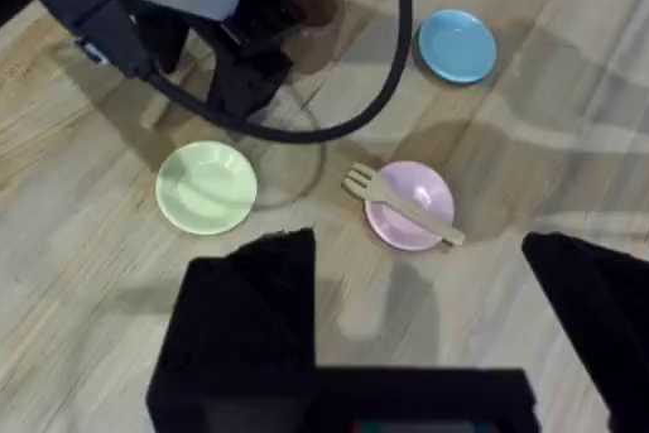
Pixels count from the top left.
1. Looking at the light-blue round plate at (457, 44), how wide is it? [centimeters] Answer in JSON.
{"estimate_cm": 7.9}
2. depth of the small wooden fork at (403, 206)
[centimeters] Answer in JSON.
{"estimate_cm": 38.7}
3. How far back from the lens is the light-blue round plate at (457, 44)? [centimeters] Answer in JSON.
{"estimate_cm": 45.2}
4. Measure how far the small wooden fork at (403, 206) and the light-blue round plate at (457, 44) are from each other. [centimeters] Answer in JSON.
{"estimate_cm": 18.4}
